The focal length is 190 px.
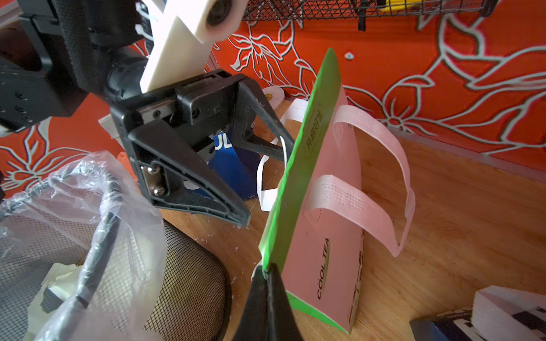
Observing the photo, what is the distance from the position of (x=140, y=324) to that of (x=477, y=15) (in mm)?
502

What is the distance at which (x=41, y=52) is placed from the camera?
5.57 inches

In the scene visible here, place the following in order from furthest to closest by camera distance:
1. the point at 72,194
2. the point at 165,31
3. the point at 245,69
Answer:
1. the point at 245,69
2. the point at 72,194
3. the point at 165,31

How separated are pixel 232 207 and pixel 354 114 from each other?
13.5 centimetres

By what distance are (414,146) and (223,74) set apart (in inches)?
16.28

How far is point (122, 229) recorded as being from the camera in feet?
0.52

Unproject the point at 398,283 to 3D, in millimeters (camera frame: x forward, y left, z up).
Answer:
(283, -195, -163)

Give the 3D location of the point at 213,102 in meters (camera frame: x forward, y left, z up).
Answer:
(0.152, 0.043, 0.048)

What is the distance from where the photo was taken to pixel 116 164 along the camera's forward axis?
0.718 feet

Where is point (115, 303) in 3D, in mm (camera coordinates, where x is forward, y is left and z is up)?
(139, 111, -94)

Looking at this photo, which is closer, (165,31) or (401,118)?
(165,31)

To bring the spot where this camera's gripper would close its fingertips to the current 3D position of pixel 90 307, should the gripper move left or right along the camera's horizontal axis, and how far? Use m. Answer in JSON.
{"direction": "left", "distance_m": 0.118}

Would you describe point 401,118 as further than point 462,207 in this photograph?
Yes

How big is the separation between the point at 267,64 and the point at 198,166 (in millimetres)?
588

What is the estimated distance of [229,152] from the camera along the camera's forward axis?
34.2 centimetres

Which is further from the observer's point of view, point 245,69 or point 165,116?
point 245,69

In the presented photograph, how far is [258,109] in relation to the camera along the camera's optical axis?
0.553 ft

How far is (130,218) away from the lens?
0.17 m

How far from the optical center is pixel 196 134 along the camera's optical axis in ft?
0.53

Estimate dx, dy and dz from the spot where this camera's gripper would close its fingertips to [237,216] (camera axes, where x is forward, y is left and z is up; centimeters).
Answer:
(2.9, 2.0, 2.0)

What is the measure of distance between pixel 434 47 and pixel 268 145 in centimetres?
33.3

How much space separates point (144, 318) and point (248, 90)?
0.20m

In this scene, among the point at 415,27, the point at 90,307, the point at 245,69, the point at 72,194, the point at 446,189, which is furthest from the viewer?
the point at 245,69

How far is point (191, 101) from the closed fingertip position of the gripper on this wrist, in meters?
0.11

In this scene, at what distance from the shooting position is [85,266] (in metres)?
0.14

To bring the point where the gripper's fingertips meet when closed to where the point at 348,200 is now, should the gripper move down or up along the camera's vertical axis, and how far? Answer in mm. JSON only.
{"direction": "up", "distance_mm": 28}

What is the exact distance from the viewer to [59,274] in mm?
267
